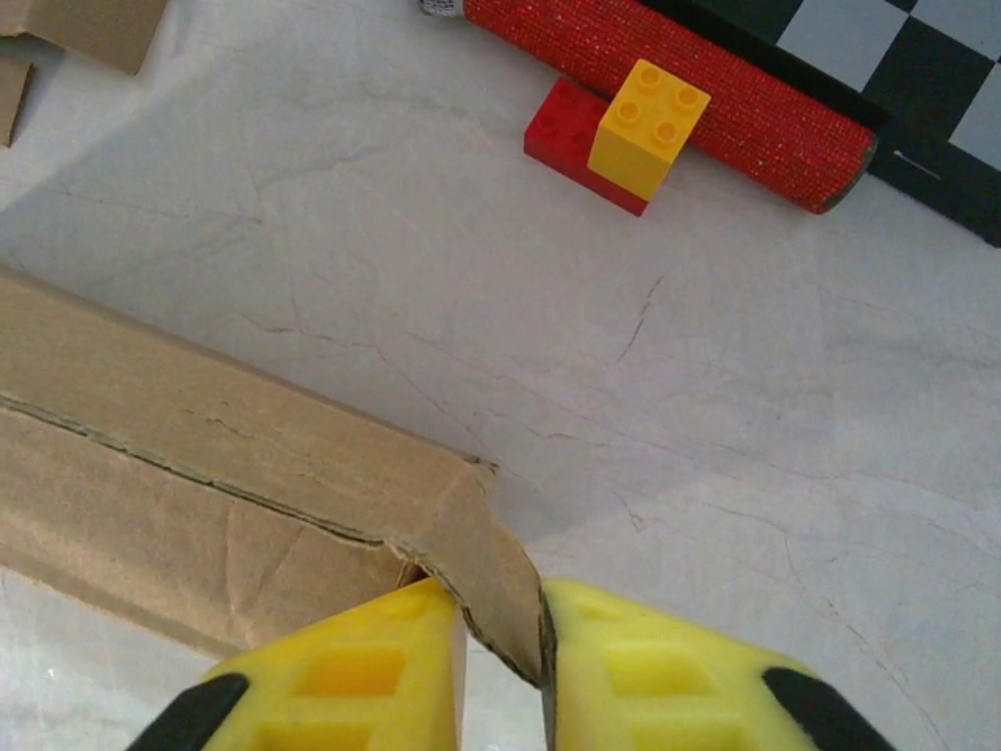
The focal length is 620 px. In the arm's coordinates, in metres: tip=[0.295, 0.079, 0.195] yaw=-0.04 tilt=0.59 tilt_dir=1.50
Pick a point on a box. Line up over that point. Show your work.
Box: at (113, 32)
Spot straight below the gripper: (494, 510)
Gap right in the image ~ -0.182 m
Gap up in the image ~ 0.228 m
Image right, in the arm's axes = (cos(yaw), sin(yaw)) = (cos(-0.04), sin(-0.04)) = (0.999, -0.040)
Image up, in the arm's axes = (-sin(yaw), cos(yaw)) = (0.040, 0.999)
Move = gap right * image right + gap up * image up = -0.182 * (0.999, -0.040) + 0.228 * (0.040, 0.999) = (-0.173, 0.235) m
Target = tip + move = (0.295, 0.079) + (-0.173, 0.235) = (0.122, 0.314) m
Length of the move = sqrt((-0.173)**2 + 0.235**2) = 0.292 m
Already lined up (within 0.02 m)? 0.292 >= 0.02, so no
